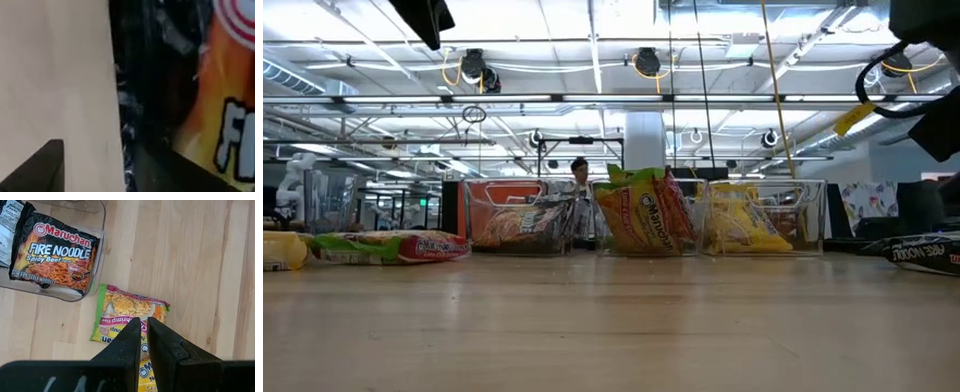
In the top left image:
How far is the spot at column 106, row 84 from me, looking through this camera? Reply in plain English.
Looking through the camera, the spot at column 106, row 84 is about 117 millimetres away.
Depth reading at the spot at column 3, row 86? Reply in plain English.
From where the picture was taken, the spot at column 3, row 86 is about 127 millimetres away.
Say the depth of the spot at column 230, row 166. Reply in plain English.
The distance between the lens and the spot at column 230, row 166 is 104 millimetres.
